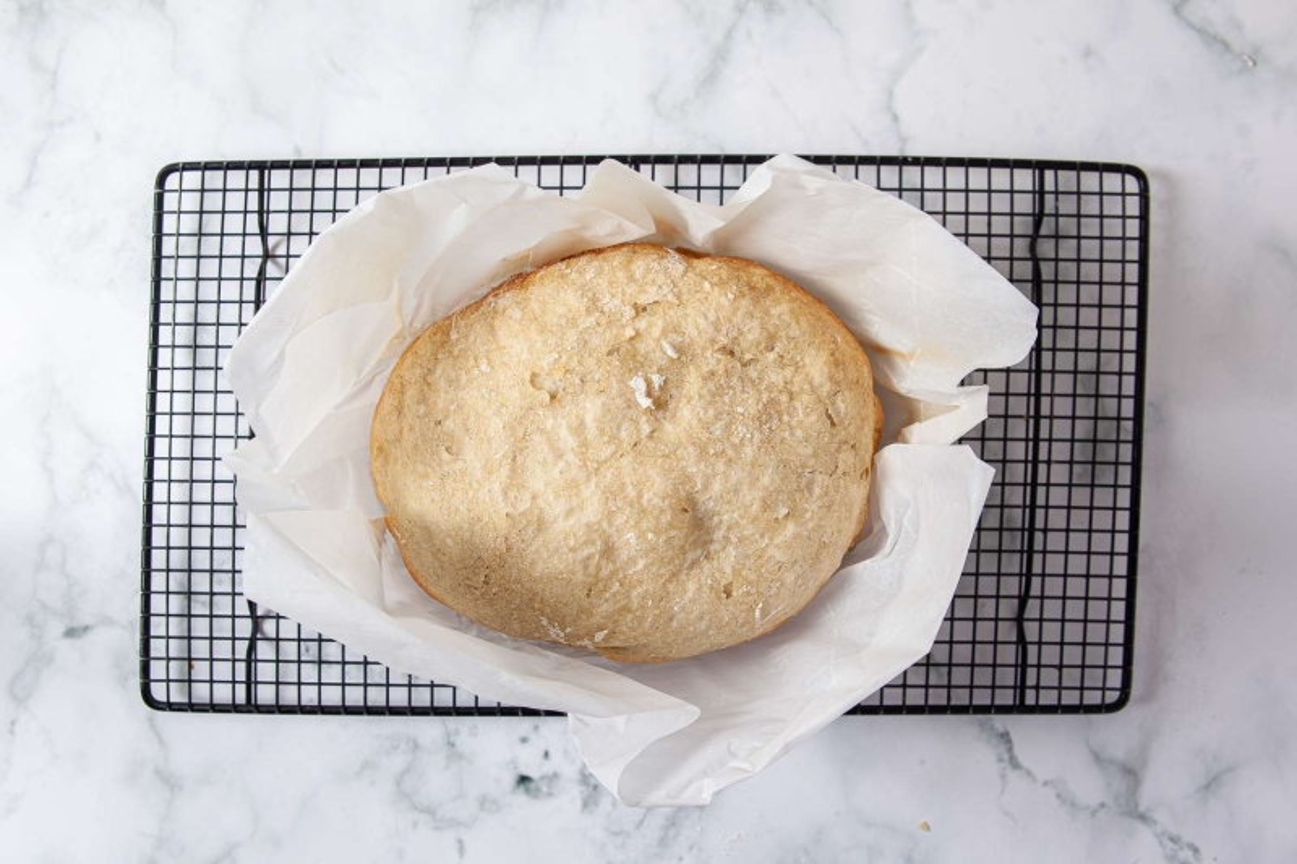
Before I go further, how long is the black wire cooling rack at (1031,432)?
480 mm.

The round loaf of bread at (628,453) — how wide is it in reality?
206 mm.

the white parchment paper at (530,227) how wide
311 mm.

